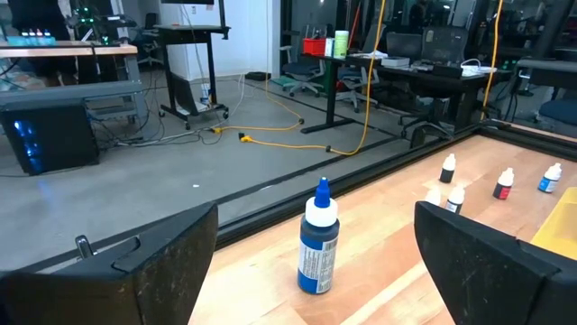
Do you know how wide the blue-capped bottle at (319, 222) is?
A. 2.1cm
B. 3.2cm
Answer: B.
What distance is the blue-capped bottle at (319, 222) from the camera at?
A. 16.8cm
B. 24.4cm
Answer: B.
